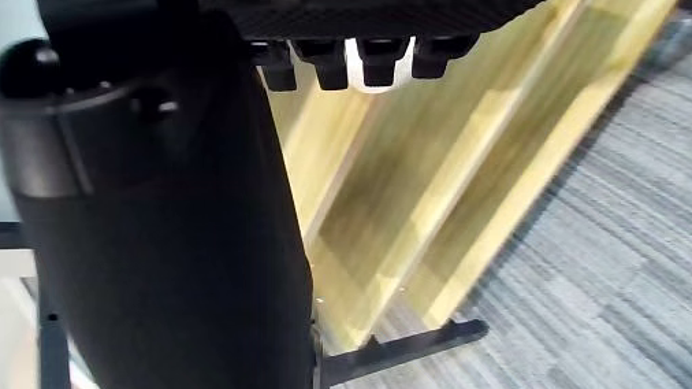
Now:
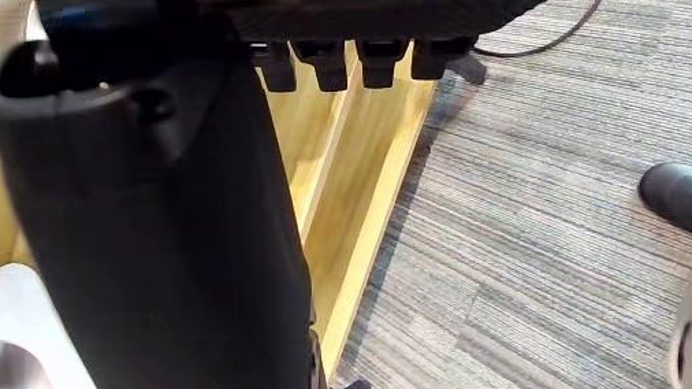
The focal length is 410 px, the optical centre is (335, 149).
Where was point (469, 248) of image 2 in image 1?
[645, 220]
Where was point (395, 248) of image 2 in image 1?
[550, 204]
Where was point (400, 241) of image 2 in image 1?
[557, 197]
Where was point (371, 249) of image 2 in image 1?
[526, 202]
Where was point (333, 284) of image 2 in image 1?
[477, 220]
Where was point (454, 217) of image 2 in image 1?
[636, 183]
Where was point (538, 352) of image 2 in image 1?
out of view
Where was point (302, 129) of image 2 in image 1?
[501, 55]
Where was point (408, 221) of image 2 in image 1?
[573, 178]
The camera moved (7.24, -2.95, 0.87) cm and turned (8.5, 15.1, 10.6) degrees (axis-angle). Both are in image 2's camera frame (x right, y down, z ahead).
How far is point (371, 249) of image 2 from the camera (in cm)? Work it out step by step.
Same point in image 1: (526, 202)
Lens distortion: small
Corrected for the turn = (526, 202) rotated by (-8.5, -15.1, -10.6) degrees = (421, 234)
Parallax in x = 421 - 371 = 50 px
Pixels from centre = 421 - 335 = 86 px
Depth = (focal length × move right - pixels from centre × move ahead) / parallax = (410 × 7.24 - 86 × 0.87) / 50 = (2968.4 - 74.82) / 50 = 2893.58 / 50 = 57.9 cm
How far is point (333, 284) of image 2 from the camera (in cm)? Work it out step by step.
Same point in image 1: (477, 220)
Lens distortion: small
Corrected for the turn = (477, 220) rotated by (-8.5, -15.1, -10.6) degrees = (382, 261)
Parallax in x = 382 - 333 = 49 px
Pixels from centre = 382 - 335 = 47 px
Depth = (focal length × move right - pixels from centre × move ahead) / parallax = (410 × 7.24 - 47 × 0.87) / 49 = (2968.4 - 40.89) / 49 = 2927.51 / 49 = 59.7 cm
